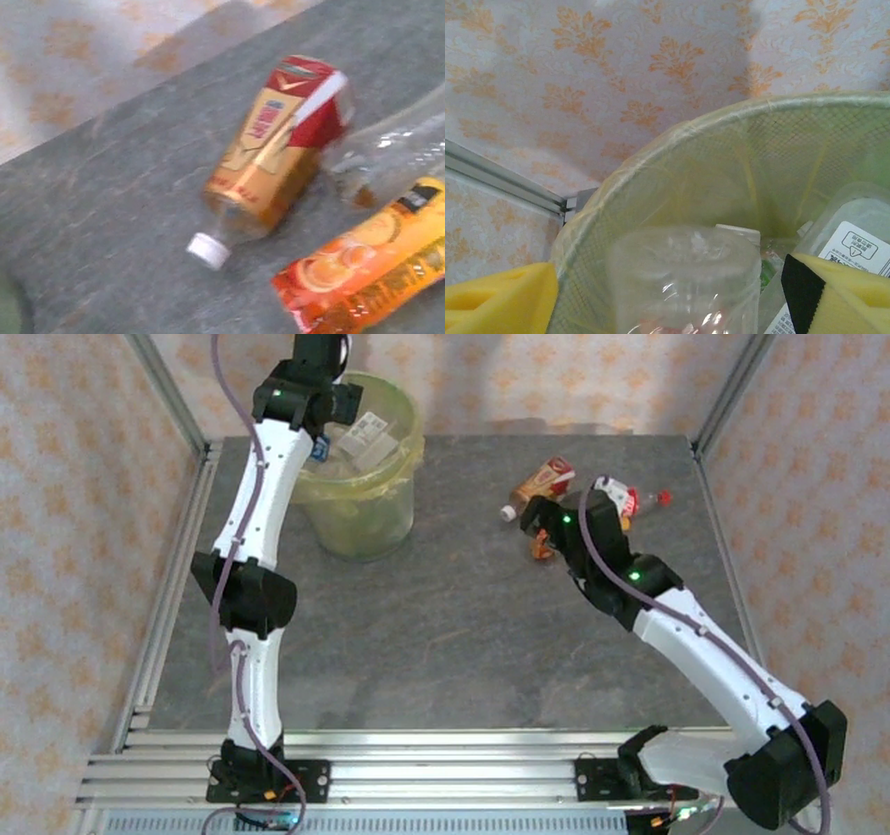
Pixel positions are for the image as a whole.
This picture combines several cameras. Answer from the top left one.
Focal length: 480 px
**How wide is the gold-and-red-labelled bottle at (275, 147), for grasping purposes? (Unit: centimeters)**
roughly 6.8 cm

**I'm curious how long the gold-and-red-labelled bottle at (275, 147) is. (Unit: centimeters)**
roughly 18.2 cm

**Of the two, the gold-and-red-labelled bottle at (275, 147) and the orange-labelled bottle at (379, 269), which is closest to the camera?**
the orange-labelled bottle

